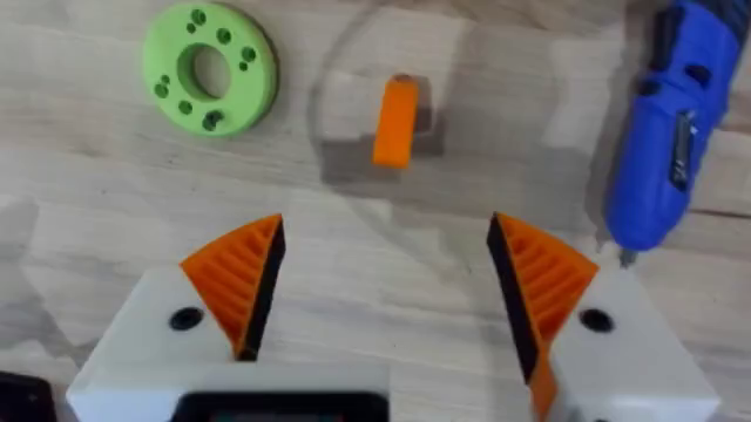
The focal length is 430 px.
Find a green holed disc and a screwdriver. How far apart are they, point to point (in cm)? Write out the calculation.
Green holed disc: pixel (196, 25), depth ≈ 27.9 cm
Screwdriver: pixel (678, 107), depth ≈ 25.5 cm
Offset across the image ≈ 30.3 cm
Depth offset = 27.9 − 25.5 = 2.4 cm
Straight-line distance = √(offset across the image² + depth offset²) = √(30.3² + 2.4²) = 30.4 cm
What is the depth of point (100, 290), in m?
0.382
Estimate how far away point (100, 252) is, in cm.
36.9
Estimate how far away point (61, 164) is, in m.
0.342
